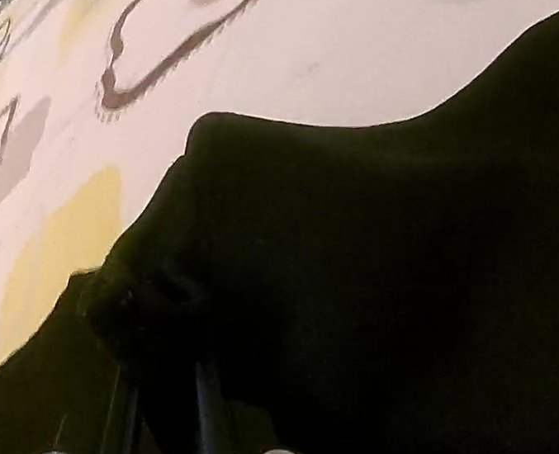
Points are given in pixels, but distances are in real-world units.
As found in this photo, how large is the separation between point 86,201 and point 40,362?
163 millimetres

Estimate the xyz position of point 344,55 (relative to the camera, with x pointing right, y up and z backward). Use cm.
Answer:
(4.4, 10.6, -30.4)

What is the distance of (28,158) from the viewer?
559 mm

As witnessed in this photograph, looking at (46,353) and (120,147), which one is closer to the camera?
(46,353)

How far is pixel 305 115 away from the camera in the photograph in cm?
29.8

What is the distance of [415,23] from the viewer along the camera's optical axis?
0.280 meters

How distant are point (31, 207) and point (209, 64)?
0.804 ft

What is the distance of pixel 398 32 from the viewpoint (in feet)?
0.936

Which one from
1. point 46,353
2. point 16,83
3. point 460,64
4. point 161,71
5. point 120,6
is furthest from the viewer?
point 16,83

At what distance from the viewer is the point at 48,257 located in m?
0.408

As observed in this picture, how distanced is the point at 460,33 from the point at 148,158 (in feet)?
0.810

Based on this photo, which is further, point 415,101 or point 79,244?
point 79,244

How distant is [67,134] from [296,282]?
0.459 metres

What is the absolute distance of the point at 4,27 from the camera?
4.115 feet

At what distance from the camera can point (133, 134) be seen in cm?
41.7

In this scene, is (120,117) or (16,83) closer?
(120,117)

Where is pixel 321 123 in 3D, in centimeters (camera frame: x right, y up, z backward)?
(2.5, 5.9, -28.8)

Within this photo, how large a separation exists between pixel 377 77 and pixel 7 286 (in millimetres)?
383

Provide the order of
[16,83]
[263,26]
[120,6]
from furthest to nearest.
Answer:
[16,83] → [120,6] → [263,26]

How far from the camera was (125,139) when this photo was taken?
0.418 m

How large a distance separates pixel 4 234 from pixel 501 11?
51.2 centimetres

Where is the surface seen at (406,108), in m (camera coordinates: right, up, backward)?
(0.068, 0.061, -0.255)

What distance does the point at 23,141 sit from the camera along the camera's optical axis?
60.0 centimetres
